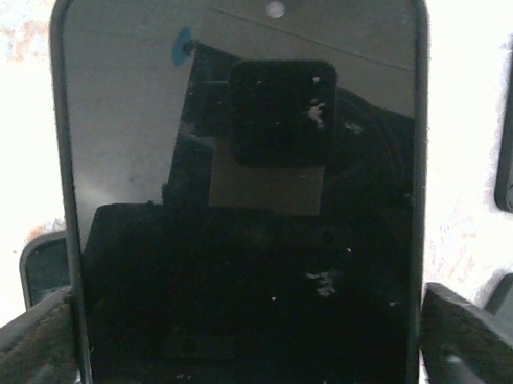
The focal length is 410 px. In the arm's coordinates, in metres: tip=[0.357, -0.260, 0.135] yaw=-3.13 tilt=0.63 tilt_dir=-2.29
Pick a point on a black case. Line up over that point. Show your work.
Black case: at (416, 305)
Where the gripper would land: (252, 307)
Offset right in the image ≈ 0.027 m
Offset up in the image ≈ 0.004 m
Image right, in the arm's axes = (cos(yaw), sin(yaw)) = (cos(-3.13), sin(-3.13)) = (-1.000, -0.012)
Image up, in the arm's axes = (-sin(yaw), cos(yaw)) = (0.012, -1.000)
Move = offset right × image right + offset up × image up = 0.027 × (-1.000, -0.012) + 0.004 × (0.012, -1.000) = (-0.027, -0.004) m
New position = tip + move = (0.357, -0.260) + (-0.027, -0.004) = (0.330, -0.264) m
Distance to move = √((-0.027)² + (-0.004)²) = 0.027 m
Lined up already (within 0.02 m)? 0.027 ≥ 0.02, so no
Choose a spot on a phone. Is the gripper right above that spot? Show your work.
Phone: at (241, 99)
Where the gripper would land: (252, 307)
Offset right in the image ≈ -0.007 m
Offset up in the image ≈ 0.047 m
Image right, in the arm's axes = (cos(yaw), sin(yaw)) = (cos(-3.13), sin(-3.13)) = (-1.000, -0.012)
Image up, in the arm's axes = (-sin(yaw), cos(yaw)) = (0.012, -1.000)
Move = offset right × image right + offset up × image up = -0.007 × (-1.000, -0.012) + 0.047 × (0.012, -1.000) = (0.008, -0.047) m
New position = tip + move = (0.357, -0.260) + (0.008, -0.047) = (0.365, -0.307) m
Distance to move = √(0.008² + (-0.047)²) = 0.048 m
Lined up (within 0.02 m)? 0.048 ≥ 0.02, so no
